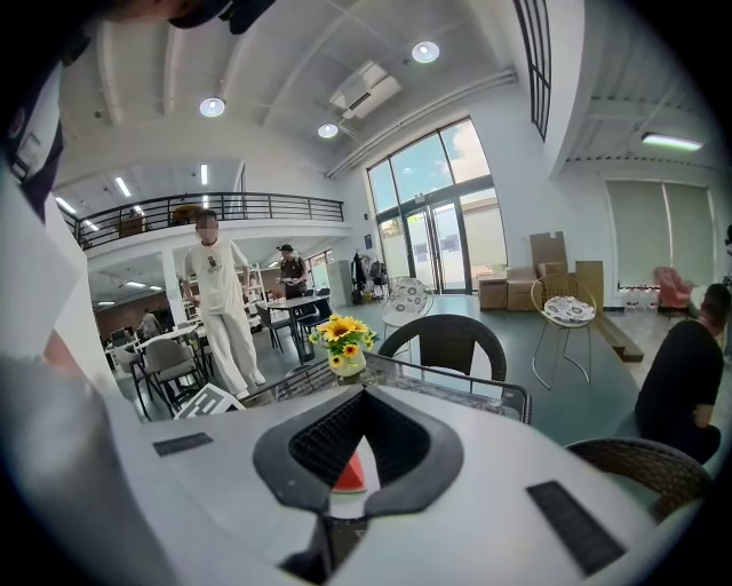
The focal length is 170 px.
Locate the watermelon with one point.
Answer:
[349,469]

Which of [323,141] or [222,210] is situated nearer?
[222,210]

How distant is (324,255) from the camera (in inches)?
270.16

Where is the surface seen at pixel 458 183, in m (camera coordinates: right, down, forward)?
(2.148, -2.712, 3.328)

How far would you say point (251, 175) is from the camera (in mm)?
3600

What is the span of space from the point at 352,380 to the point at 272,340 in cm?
266.4

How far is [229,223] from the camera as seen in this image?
10.238 ft

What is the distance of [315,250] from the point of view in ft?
22.786

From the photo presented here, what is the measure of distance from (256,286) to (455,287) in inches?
193.72

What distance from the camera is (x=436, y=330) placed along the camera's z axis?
2.657 ft

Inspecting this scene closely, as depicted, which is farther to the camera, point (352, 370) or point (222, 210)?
point (222, 210)

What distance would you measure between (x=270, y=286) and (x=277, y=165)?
170.51 inches

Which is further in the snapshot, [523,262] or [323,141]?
[323,141]

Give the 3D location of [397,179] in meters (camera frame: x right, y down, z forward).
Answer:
(0.890, -3.433, 4.311)

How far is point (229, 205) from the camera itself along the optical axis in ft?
11.041

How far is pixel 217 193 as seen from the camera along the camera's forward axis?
2986 millimetres

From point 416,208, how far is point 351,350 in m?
4.737

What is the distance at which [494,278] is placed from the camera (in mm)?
2398
